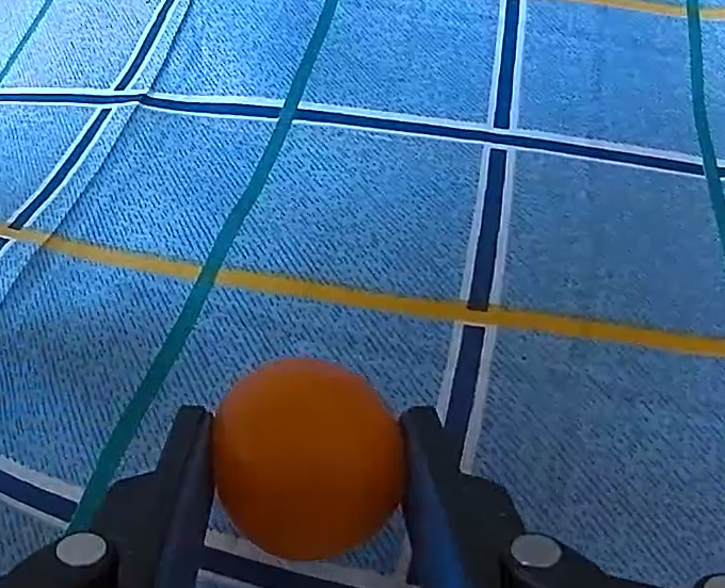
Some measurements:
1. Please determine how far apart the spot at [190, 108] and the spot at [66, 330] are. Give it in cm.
around 10.6 centimetres
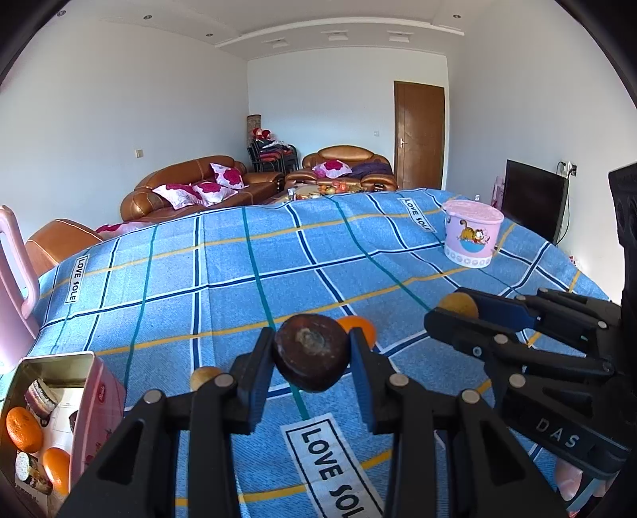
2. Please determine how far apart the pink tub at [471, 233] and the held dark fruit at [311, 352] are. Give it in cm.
around 30.9 centimetres
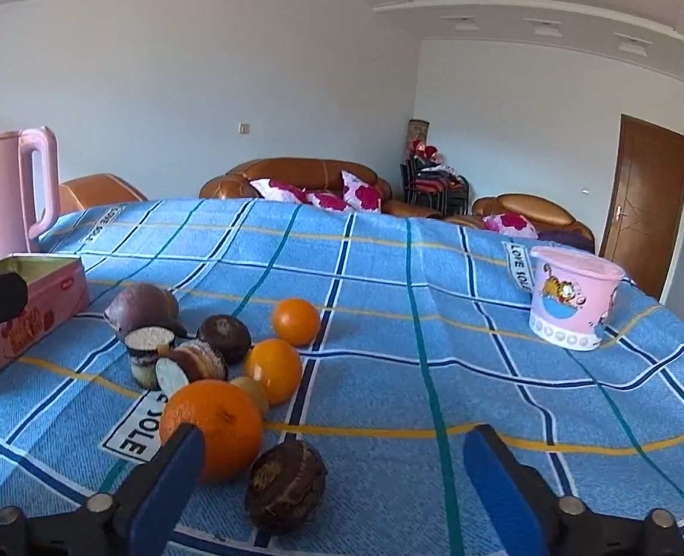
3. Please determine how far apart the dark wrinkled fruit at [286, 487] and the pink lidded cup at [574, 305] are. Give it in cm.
around 30.0 centimetres
